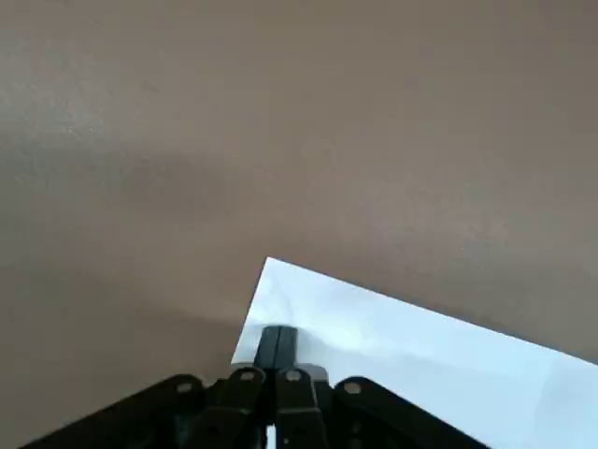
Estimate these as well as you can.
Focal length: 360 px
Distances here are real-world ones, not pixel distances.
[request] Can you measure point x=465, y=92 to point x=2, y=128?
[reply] The distance separating point x=465, y=92 and point x=2, y=128 is roughly 19.4 centimeters.
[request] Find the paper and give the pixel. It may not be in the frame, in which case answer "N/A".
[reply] x=420, y=347
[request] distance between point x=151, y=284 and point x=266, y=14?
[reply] Measured in 3D, the distance from point x=151, y=284 to point x=266, y=14 is 12.3 centimeters.
